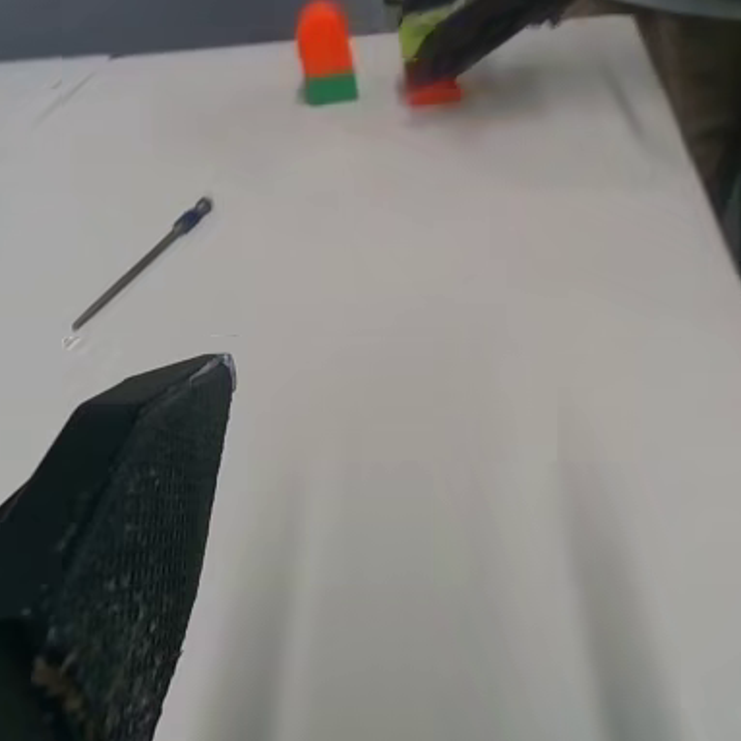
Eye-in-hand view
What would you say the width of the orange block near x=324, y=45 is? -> 3.0 centimeters
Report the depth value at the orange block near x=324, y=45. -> 45.2 centimeters
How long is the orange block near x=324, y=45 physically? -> 4.4 centimeters
